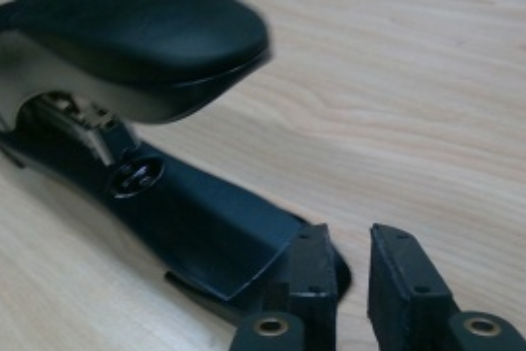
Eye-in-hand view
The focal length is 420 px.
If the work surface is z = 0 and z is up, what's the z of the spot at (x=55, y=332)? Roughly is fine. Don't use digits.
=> Zero millimetres
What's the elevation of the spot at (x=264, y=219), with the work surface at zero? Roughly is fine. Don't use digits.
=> Sixteen millimetres
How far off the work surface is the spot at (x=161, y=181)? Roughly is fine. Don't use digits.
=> Seventeen millimetres
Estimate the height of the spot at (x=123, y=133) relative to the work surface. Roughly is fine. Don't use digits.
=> Thirty-eight millimetres
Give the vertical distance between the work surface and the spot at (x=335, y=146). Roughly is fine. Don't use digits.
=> Zero millimetres
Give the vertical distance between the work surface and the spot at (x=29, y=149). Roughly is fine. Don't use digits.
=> Twenty millimetres
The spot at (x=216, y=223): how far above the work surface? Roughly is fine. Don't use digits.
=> Sixteen millimetres
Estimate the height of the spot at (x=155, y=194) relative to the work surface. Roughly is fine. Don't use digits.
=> Seventeen millimetres
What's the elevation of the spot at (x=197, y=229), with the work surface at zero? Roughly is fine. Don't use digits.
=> Sixteen millimetres
